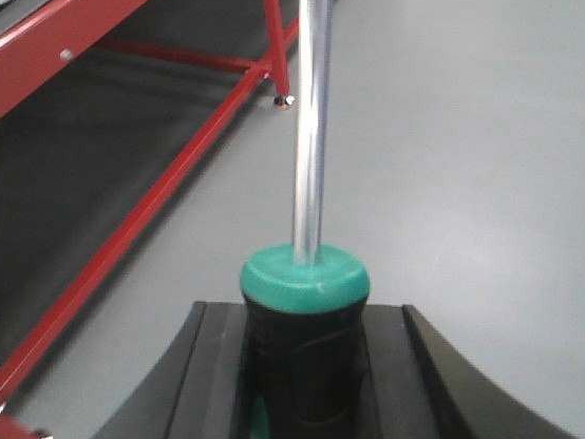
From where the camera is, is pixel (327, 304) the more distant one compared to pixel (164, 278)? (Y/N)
N

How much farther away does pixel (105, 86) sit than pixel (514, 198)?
0.61 m

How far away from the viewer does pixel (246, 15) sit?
2.43 m

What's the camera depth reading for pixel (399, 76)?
2.02 m

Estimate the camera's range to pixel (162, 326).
1.39 m

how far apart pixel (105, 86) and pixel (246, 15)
0.74 m

